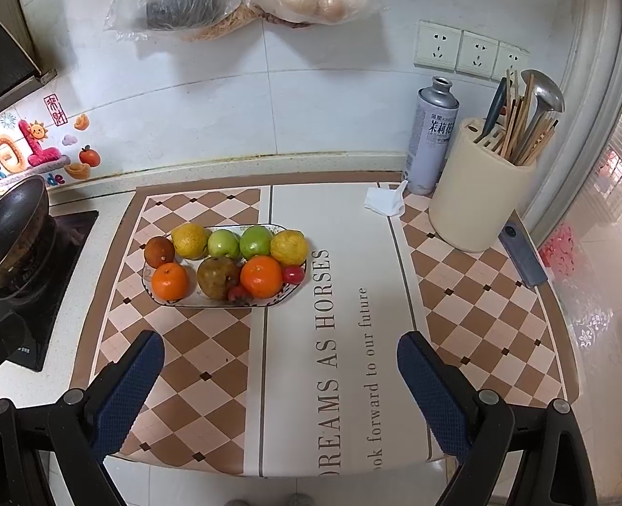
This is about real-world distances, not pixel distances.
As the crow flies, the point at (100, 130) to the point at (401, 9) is 0.636 m.
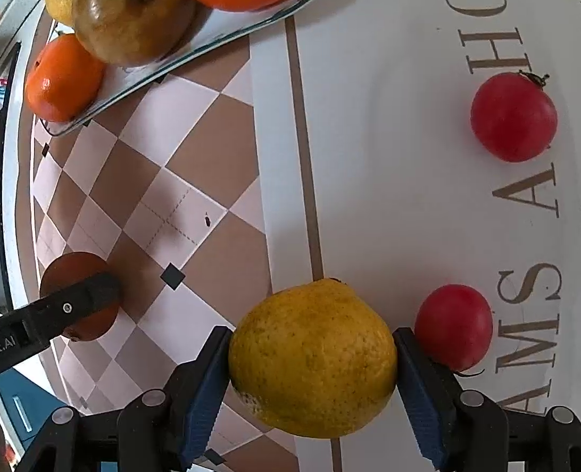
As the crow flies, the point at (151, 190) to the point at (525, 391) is 0.213 m.
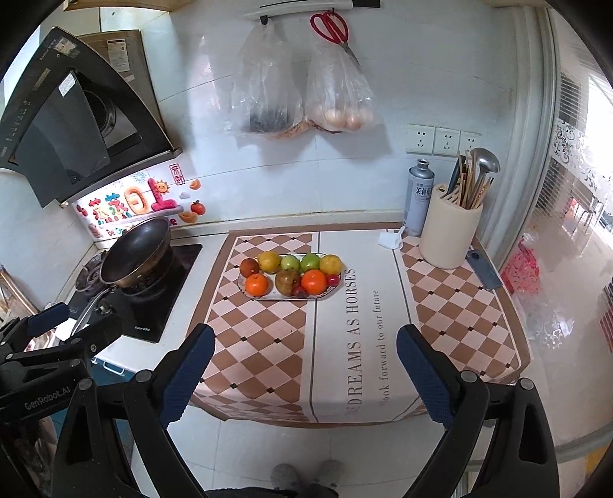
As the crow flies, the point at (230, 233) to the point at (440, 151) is 0.763 m.
